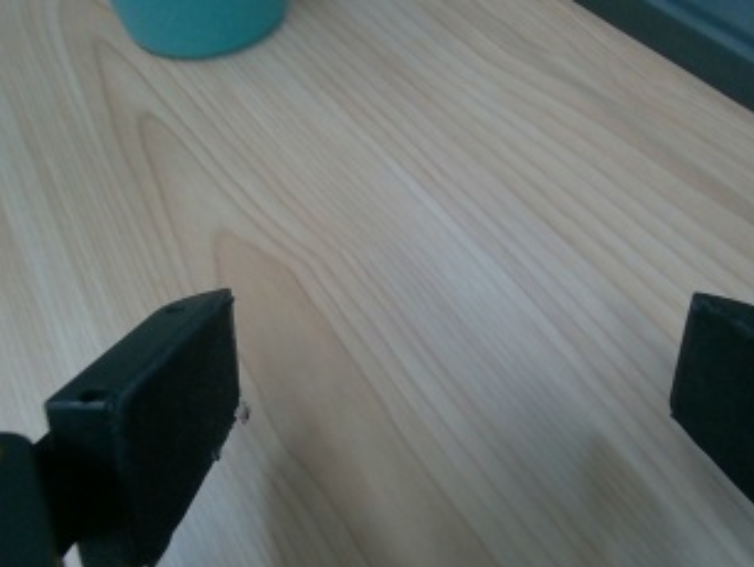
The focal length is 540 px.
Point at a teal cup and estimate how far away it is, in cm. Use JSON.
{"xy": [188, 30], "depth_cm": 17.8}
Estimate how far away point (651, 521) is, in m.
0.11
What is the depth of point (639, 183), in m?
0.15
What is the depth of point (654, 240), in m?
0.14
